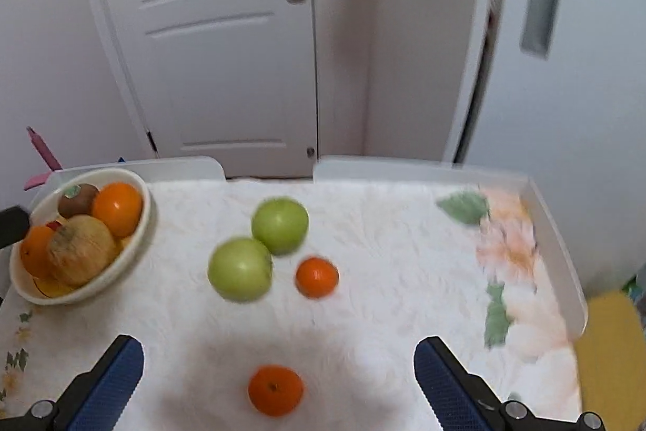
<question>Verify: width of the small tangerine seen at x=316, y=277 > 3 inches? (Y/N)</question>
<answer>N</answer>
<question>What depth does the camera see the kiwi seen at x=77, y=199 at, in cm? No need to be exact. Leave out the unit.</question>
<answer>33</answer>
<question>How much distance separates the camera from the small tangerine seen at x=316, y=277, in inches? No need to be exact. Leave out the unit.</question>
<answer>10</answer>
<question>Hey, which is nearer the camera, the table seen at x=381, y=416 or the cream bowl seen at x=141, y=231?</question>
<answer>table</answer>
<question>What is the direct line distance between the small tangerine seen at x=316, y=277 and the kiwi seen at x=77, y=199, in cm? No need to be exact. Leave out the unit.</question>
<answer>29</answer>
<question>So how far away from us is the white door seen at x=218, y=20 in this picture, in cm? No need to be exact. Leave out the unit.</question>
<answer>89</answer>
